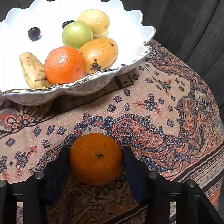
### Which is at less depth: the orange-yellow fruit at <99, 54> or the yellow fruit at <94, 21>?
The orange-yellow fruit, by the look of it.

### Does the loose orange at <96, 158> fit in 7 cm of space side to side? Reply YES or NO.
YES

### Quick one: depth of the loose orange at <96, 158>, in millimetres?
It's about 96 mm away.

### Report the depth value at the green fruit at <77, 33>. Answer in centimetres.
The depth is 16.4 cm.

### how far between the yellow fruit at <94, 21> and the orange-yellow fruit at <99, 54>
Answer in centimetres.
Around 8.6 cm.

